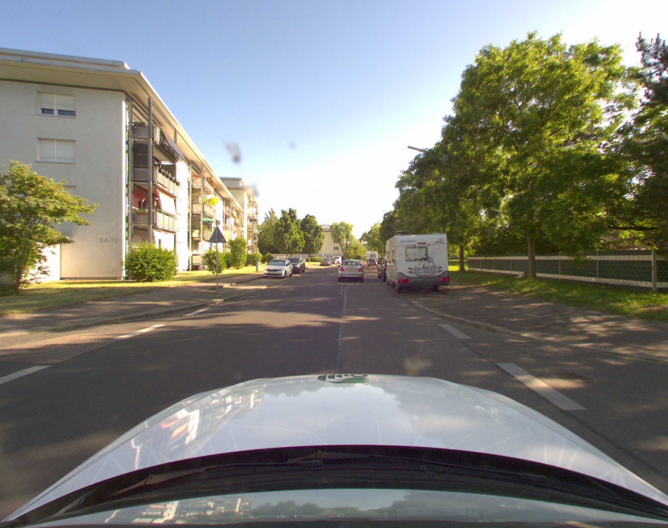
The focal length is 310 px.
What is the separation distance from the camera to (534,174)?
46.0ft

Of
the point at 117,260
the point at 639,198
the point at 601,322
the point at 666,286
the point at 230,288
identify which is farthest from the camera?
the point at 117,260

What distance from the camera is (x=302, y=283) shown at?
1871 centimetres

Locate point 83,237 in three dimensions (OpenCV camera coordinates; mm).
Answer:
(-15195, -1582, 19006)

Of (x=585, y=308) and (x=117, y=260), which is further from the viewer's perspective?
(x=117, y=260)

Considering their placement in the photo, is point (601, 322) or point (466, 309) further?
point (466, 309)

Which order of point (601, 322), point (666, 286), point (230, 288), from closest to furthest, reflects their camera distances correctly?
point (601, 322), point (666, 286), point (230, 288)

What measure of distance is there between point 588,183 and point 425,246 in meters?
5.88

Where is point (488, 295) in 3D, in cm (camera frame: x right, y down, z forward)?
(570, 114, 1130)

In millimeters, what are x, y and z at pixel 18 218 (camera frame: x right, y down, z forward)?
(-10493, -1514, 10437)

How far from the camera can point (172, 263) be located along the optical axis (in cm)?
1802

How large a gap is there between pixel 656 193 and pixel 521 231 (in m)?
5.11

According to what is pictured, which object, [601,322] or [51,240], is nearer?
[601,322]

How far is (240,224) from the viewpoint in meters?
67.4

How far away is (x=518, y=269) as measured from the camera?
67.8 feet

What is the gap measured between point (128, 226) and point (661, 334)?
24.0m

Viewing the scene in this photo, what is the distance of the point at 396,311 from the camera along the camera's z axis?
918 cm

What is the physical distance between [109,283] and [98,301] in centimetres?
646

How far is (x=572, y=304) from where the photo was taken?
8.83 m

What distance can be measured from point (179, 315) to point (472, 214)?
52.4 ft

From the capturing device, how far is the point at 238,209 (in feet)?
220

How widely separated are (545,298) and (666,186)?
4295mm

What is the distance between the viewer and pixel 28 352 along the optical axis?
5404 mm
